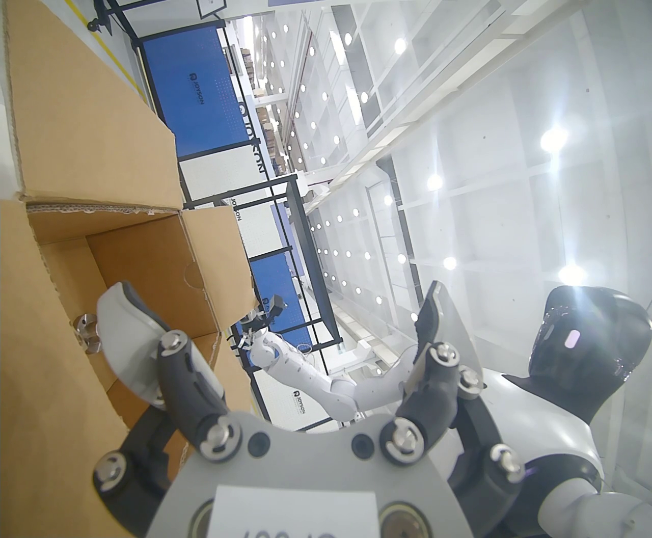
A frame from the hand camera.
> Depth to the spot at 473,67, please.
11.9 ft
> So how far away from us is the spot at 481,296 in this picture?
15.9 ft
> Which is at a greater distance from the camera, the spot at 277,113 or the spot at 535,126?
the spot at 277,113
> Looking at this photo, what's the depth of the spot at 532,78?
10.4 ft
